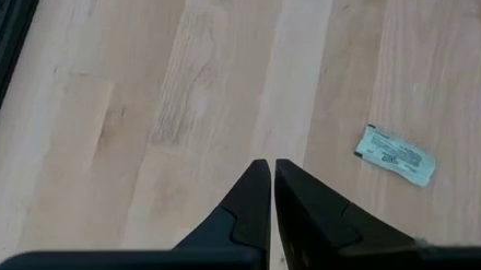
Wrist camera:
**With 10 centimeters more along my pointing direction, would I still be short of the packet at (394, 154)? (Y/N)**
Y

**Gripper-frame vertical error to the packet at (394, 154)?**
down by 7.8 centimeters

